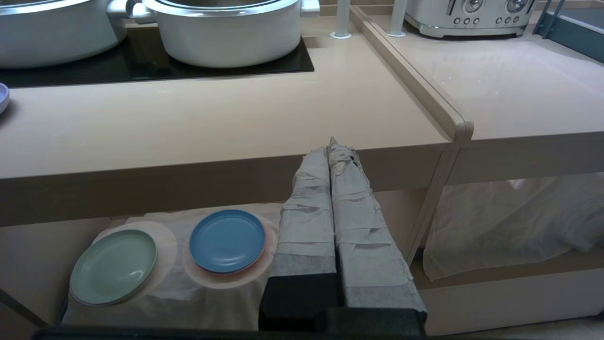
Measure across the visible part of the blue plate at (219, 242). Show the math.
True span ~ 18.8 cm
Edge pixels: (190, 250), (264, 232)
Span in the image = sqrt((264 - 190)**2 + (250 - 232)**2) = 76 px
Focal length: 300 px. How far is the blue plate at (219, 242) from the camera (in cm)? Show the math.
Depth = focal length * true span / span in the image = 300 * 18.8 / 76 = 74.2 cm
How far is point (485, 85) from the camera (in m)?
0.573
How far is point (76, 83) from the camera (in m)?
0.570
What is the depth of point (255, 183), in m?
0.433
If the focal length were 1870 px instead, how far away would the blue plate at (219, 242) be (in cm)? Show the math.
Depth = focal length * true span / span in the image = 1870 * 18.8 / 76 = 462.6 cm
